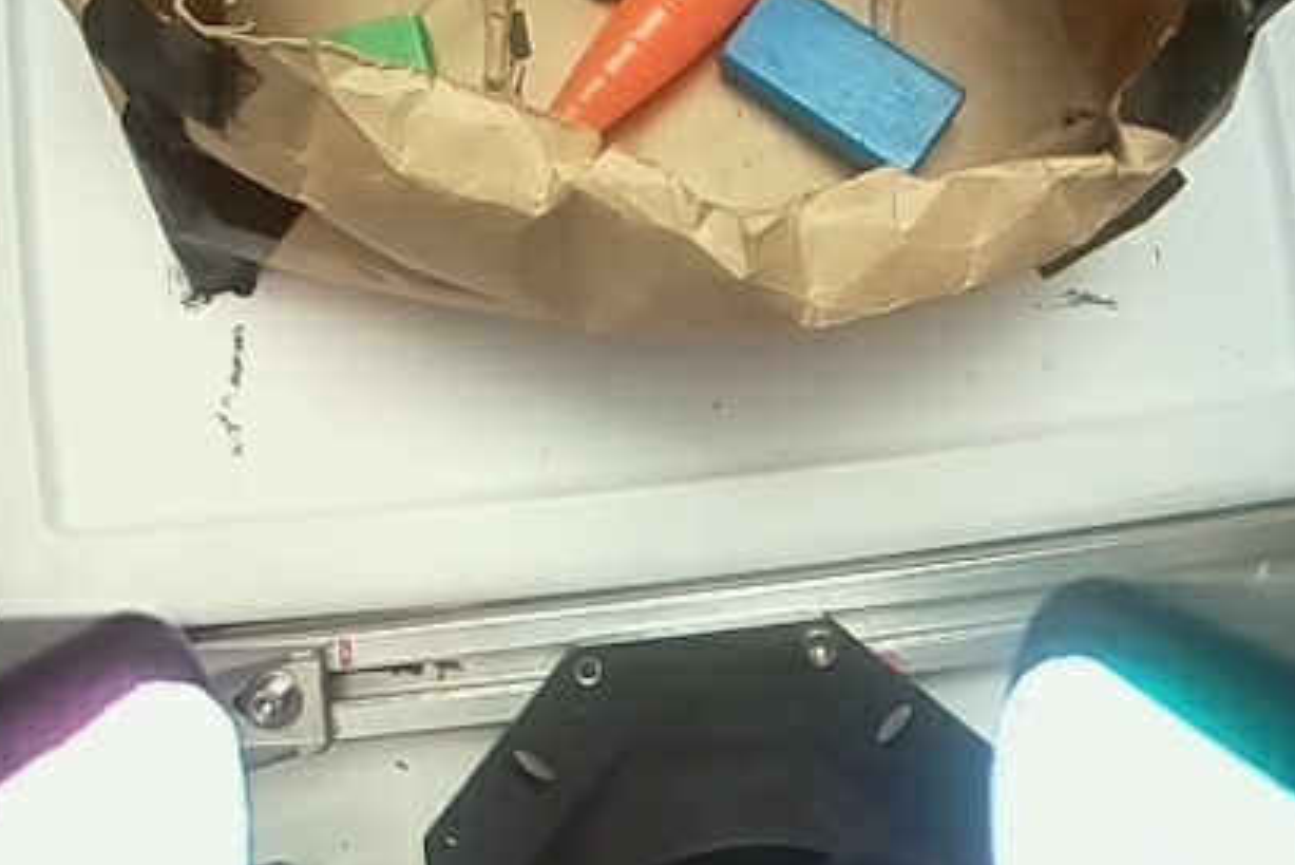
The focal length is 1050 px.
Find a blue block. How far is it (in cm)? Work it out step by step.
Position in the image: (821, 71)
Opposite edges: (742, 20), (932, 140)
Size in the image = √((932 - 742)² + (140 - 20)²) = 225 px
Real size ≈ 6.1 cm
Depth = focal length × real size / size in the image = 1050 × 6.1 / 225 = 28.5 cm
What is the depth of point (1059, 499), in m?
0.285
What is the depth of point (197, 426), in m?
0.296
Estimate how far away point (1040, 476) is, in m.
0.285
